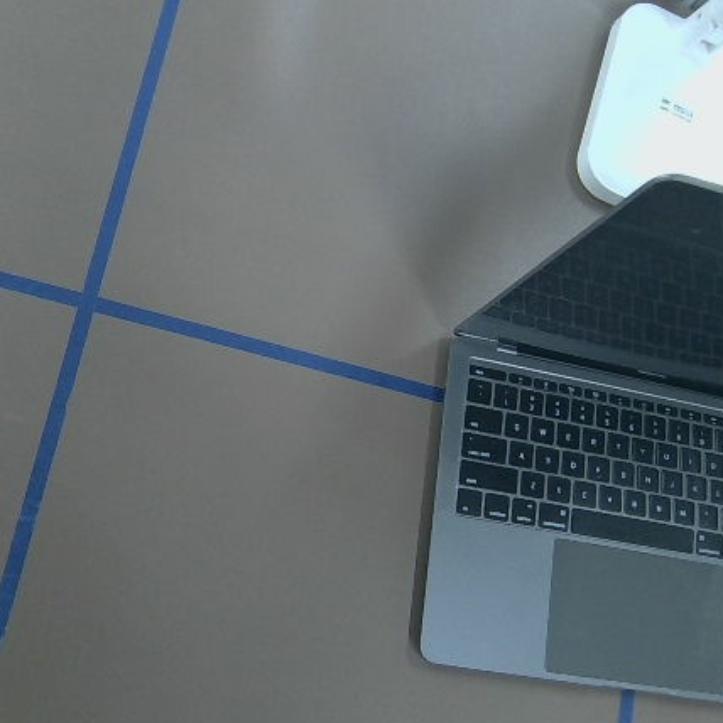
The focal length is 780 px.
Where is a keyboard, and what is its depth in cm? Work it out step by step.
Pixel: (571, 456)
Opposite edges: (627, 542), (652, 399)
Size in the image = √((652 - 627)² + (542 - 399)²) = 145 px
Actual size ≈ 10.4 cm
Depth = focal length × actual size / size in the image = 780 × 10.4 / 145 = 55.9 cm
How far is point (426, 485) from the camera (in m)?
0.516
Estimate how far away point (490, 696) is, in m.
0.499
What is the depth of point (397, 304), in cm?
53.5
